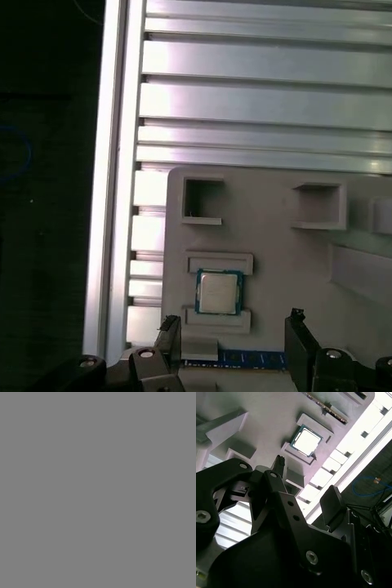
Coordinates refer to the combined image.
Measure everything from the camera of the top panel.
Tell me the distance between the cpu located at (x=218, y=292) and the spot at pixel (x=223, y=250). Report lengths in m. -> Close to 0.036 meters.
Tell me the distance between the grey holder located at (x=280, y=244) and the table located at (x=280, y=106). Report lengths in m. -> Close to 0.124 meters.
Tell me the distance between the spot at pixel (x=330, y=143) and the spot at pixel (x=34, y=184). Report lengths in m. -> Close to 1.134 meters.
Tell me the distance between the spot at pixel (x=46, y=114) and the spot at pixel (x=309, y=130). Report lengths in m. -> Close to 1.130 meters.
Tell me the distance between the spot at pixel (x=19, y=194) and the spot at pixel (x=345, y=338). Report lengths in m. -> Close to 1.192 meters.
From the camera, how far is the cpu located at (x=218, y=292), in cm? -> The depth is 26.3 centimeters.
